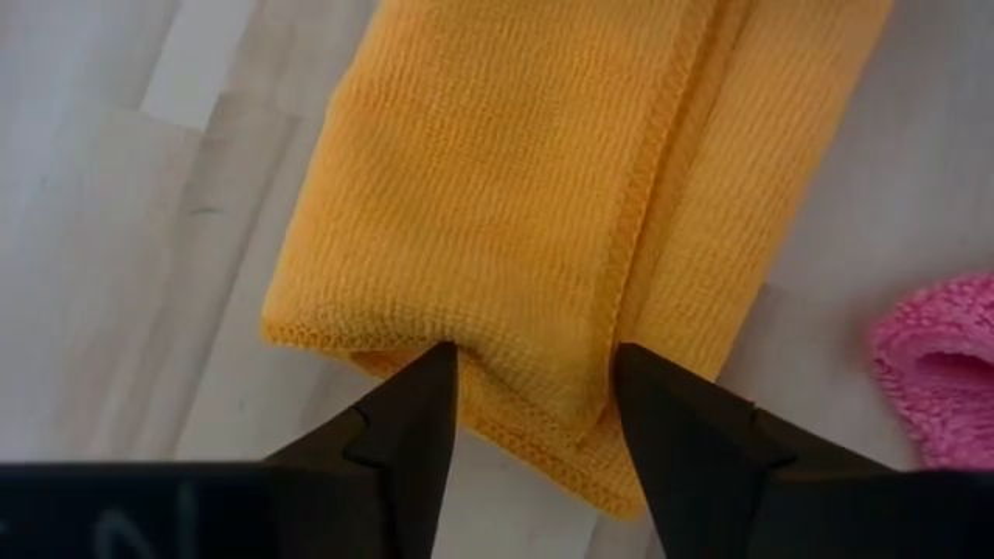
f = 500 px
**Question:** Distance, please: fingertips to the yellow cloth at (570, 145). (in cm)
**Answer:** I'd put it at 5.2 cm.

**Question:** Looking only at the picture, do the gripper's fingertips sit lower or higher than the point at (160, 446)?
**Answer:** The gripper's fingertips are higher in the picture.

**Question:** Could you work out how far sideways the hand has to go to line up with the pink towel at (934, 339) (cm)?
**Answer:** Looks like 7.9 cm to the right.

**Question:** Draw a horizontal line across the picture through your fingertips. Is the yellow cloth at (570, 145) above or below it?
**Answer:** The yellow cloth at (570, 145) appears above the fingertips in the picture.

